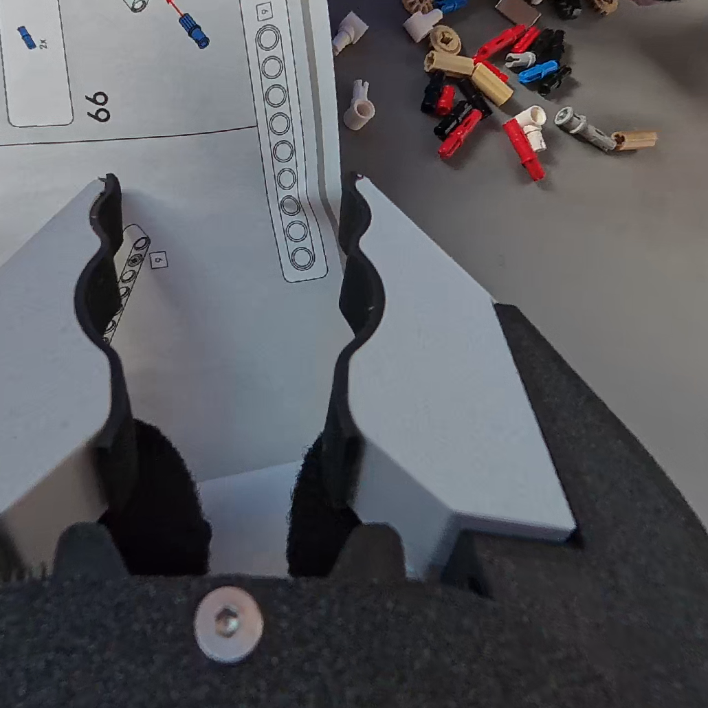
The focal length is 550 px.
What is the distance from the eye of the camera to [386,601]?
5.9 cm

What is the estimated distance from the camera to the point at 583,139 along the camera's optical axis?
22.2 cm

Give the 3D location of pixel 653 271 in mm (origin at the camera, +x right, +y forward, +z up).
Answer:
(106, 230, 34)

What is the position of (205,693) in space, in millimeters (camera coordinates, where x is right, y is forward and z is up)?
(-13, 51, -27)

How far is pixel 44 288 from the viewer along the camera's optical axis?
86 millimetres

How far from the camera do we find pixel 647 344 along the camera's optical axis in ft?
0.734

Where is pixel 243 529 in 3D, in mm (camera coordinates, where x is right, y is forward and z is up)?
(-28, 139, -40)

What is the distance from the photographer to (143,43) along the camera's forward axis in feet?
0.460

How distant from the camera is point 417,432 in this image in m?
0.079

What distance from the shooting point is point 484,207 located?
0.198 meters

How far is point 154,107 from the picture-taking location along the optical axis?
142 millimetres

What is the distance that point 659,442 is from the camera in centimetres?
22.1

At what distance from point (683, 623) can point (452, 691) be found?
2.7 cm
